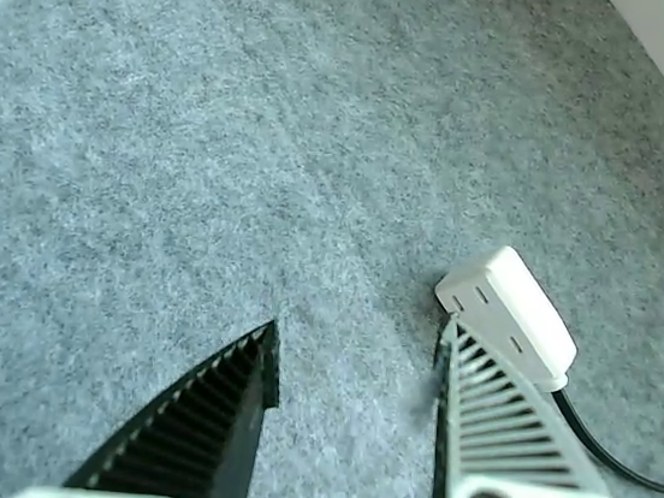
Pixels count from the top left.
In this image, the depth of the surface at [164, 308] is roughly 17 cm.
Of the two, the surface at [178, 223] and the surface at [99, 337], the one nearest the camera is the surface at [99, 337].
Of the surface at [99, 302] and the surface at [497, 426], the one in front from the camera's view is the surface at [497, 426].
The surface at [3, 208] is at a depth of 16 cm.
distance from the surface at [207, 164] to the surface at [497, 426] is roughly 15 cm
In camera coordinates, the surface at [207, 164] has a depth of 20 cm.
